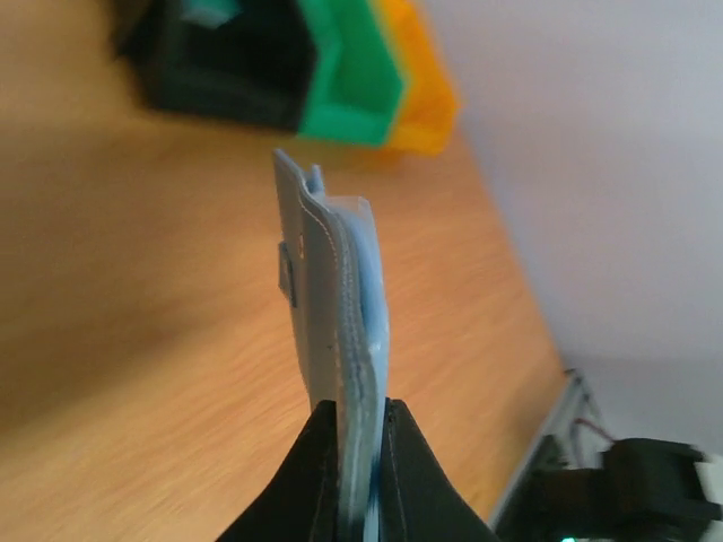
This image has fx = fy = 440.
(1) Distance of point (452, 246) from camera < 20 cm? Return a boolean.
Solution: False
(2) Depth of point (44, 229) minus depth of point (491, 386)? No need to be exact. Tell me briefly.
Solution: Something like -28 cm.
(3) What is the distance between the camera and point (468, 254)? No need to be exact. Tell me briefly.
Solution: The depth is 56 cm.
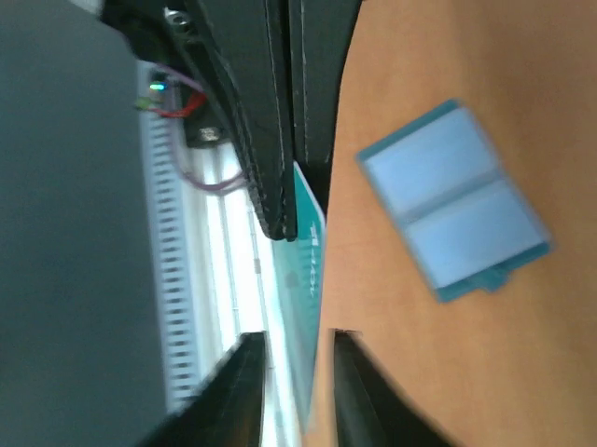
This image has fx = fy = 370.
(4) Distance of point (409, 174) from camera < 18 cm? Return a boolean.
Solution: False
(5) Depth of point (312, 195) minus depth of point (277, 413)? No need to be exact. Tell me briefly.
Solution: Something like -27 cm.
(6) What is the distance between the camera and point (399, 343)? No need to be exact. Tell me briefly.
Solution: The depth is 33 cm.
